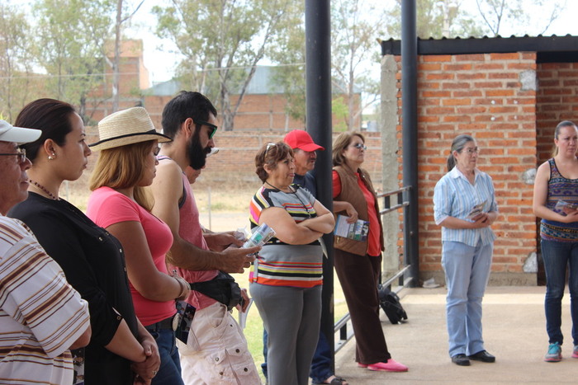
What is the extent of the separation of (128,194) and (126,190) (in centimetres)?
2

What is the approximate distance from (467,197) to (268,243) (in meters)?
2.16

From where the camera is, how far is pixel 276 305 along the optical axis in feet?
13.4

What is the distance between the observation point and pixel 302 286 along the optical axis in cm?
415

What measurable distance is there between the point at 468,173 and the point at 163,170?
3.27 metres

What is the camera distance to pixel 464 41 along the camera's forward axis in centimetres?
898

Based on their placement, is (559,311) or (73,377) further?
(559,311)

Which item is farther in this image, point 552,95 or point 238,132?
point 238,132

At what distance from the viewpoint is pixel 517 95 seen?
29.2 ft

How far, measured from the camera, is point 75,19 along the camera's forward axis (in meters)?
36.5

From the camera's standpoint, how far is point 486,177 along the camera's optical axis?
19.5 feet

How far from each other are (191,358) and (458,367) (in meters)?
2.97

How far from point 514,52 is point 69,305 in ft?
25.9

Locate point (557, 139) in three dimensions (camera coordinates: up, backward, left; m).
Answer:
(0.41, -5.88, -2.09)

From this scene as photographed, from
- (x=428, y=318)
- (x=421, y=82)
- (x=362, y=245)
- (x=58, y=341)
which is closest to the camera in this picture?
(x=58, y=341)

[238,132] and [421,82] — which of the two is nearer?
[421,82]

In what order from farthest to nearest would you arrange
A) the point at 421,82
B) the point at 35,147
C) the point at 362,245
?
the point at 421,82, the point at 362,245, the point at 35,147

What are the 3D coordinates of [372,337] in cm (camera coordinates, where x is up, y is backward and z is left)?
(-107, -555, -61)

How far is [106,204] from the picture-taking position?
2701mm

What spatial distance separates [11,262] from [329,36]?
3381 millimetres

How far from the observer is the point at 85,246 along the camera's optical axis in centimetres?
235

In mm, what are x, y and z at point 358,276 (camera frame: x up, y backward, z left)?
(-603, -5414, -500)

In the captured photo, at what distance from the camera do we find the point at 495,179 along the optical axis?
8953 millimetres
